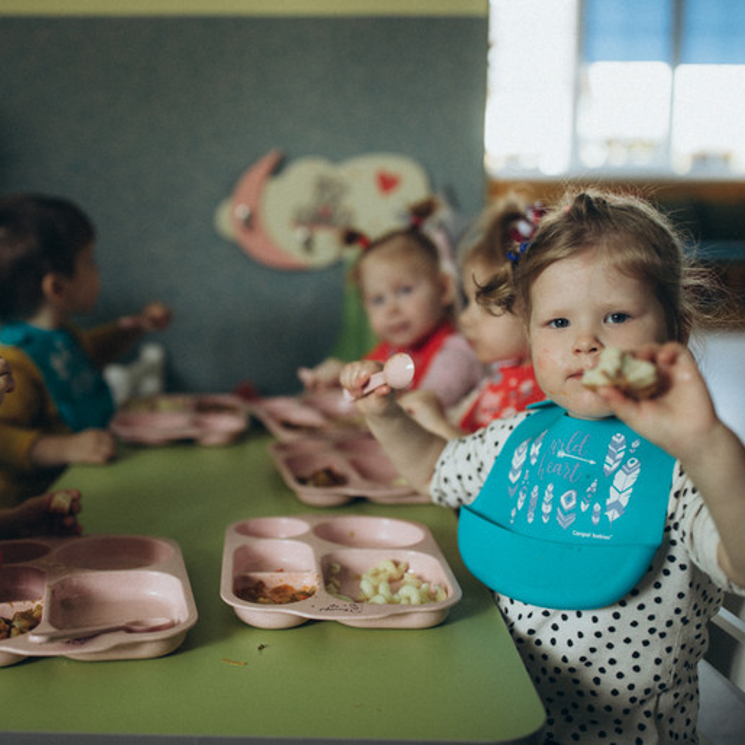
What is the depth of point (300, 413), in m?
1.878
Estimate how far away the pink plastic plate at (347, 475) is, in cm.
143.2
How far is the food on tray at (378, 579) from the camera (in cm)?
95.4
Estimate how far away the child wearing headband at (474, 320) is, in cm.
140.2
